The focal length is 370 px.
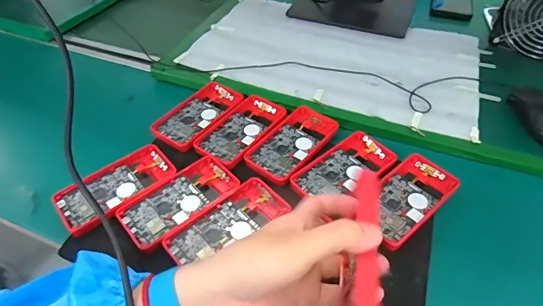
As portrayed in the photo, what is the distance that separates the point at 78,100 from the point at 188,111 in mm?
198

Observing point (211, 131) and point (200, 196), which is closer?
point (200, 196)

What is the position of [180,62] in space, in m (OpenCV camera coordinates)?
(-0.145, -0.144, 0.589)

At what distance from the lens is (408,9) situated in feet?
2.367

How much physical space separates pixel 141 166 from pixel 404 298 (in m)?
0.309

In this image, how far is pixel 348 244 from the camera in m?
0.233

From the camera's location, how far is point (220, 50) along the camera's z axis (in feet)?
2.038

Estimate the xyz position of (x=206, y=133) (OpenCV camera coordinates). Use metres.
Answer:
(-0.082, -0.025, 0.468)

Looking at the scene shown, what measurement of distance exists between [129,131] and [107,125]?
42 mm

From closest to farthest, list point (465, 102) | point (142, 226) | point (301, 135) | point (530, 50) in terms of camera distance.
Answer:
point (142, 226) < point (301, 135) < point (465, 102) < point (530, 50)

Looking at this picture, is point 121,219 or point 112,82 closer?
point 121,219

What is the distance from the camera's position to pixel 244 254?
0.782 ft

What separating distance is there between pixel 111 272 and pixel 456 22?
2.413 ft

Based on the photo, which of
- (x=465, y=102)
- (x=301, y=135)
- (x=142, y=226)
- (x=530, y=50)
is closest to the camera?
(x=142, y=226)

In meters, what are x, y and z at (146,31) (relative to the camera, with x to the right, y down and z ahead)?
(-0.277, -0.271, 0.818)

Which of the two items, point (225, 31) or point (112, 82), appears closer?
point (112, 82)

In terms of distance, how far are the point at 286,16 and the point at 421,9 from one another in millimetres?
273

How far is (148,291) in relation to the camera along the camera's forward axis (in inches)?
10.15

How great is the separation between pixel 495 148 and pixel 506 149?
0.042 feet

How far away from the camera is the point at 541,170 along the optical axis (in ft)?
1.459

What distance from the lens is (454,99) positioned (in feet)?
1.702

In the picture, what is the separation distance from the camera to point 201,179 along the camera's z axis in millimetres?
408

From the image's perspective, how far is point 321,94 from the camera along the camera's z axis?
0.521 metres
